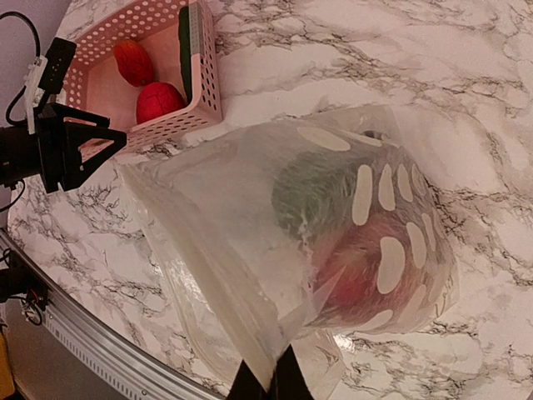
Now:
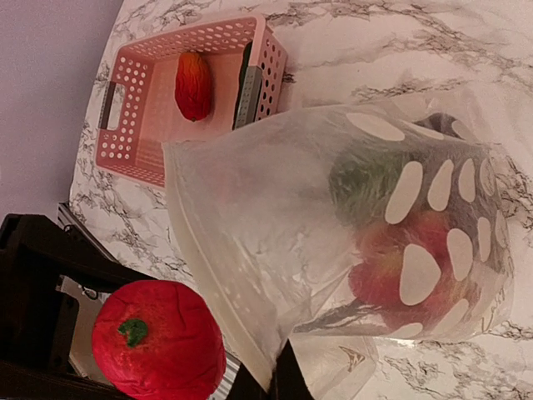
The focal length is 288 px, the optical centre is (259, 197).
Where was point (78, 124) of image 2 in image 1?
hidden
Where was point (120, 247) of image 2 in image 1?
[59, 271]
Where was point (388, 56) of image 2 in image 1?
[306, 84]
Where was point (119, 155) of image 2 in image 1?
hidden
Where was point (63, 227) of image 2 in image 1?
[3, 252]
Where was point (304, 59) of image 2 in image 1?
[229, 87]
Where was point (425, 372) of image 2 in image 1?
[358, 372]
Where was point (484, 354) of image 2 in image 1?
[413, 350]
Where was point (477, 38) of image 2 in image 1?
[393, 64]
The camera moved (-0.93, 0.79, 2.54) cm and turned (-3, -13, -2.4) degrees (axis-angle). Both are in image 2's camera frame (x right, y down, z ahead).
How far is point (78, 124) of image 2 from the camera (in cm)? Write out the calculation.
In image 1: hidden, so can't triangulate
Depth ≈ 65.5 cm
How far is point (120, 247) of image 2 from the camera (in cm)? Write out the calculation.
In image 1: (59, 271)
Lens distortion: too large to triangulate
Depth ≈ 51.4 cm
